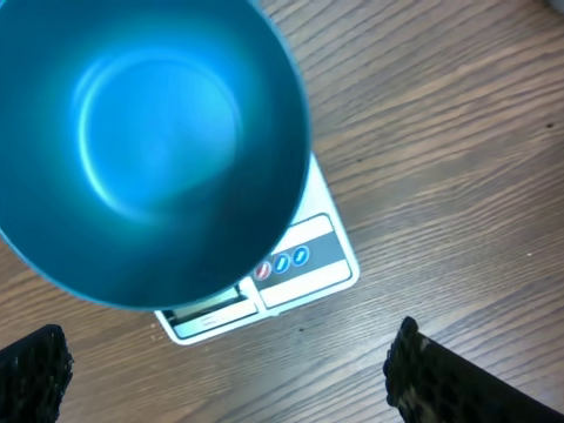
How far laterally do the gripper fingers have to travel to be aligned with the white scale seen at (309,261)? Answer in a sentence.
Seen from the wrist camera, the white scale seen at (309,261) is offset from the fingertips by 2.1in right.

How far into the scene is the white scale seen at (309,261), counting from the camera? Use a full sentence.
The distance from the camera to the white scale seen at (309,261) comes out to 10.5in.

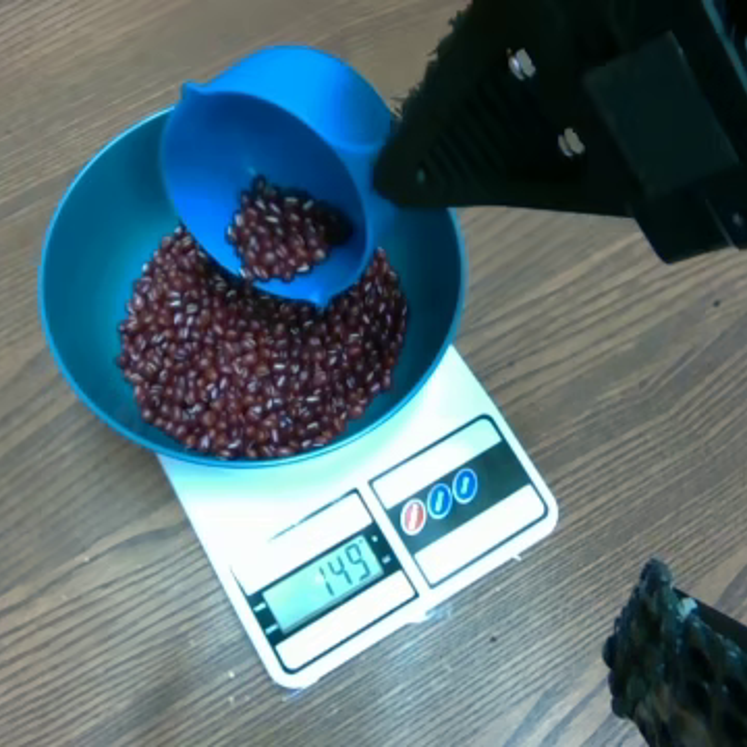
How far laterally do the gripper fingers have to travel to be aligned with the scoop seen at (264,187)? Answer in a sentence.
Seen from the wrist camera, the scoop seen at (264,187) is offset from the fingertips by 0.7in left.

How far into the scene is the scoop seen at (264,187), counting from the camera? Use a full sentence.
The distance from the camera to the scoop seen at (264,187) comes out to 10.5in.

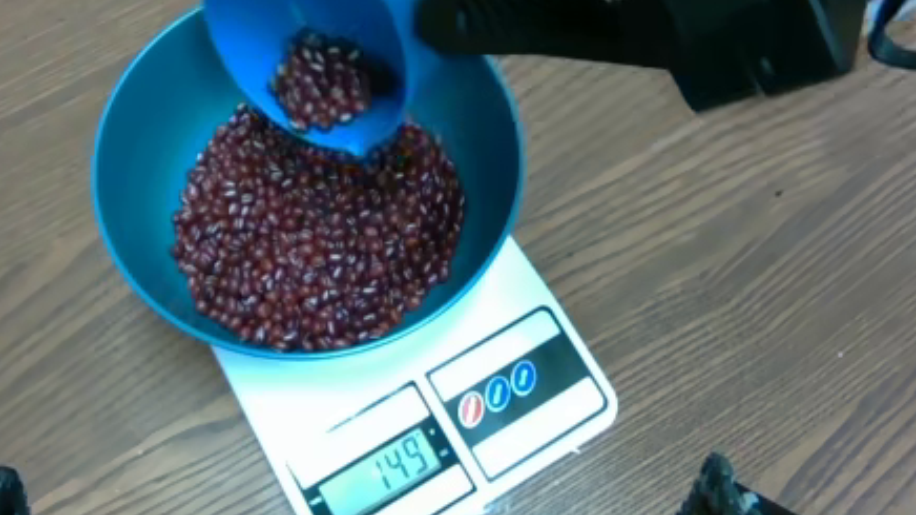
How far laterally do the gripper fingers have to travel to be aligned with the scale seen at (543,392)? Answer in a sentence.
Seen from the wrist camera, the scale seen at (543,392) is offset from the fingertips by 3.2in right.

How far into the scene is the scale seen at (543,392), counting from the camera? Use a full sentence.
The distance from the camera to the scale seen at (543,392) comes out to 12.3in.

